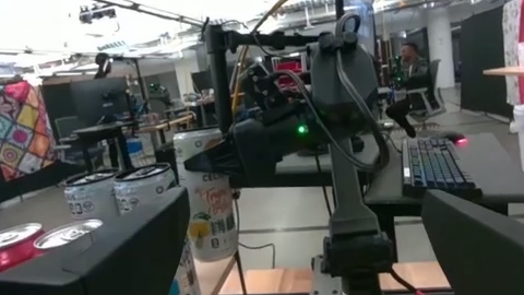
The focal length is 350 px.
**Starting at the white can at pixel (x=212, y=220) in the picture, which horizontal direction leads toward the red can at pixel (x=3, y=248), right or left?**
Left.

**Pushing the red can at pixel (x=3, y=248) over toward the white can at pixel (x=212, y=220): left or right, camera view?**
Right.

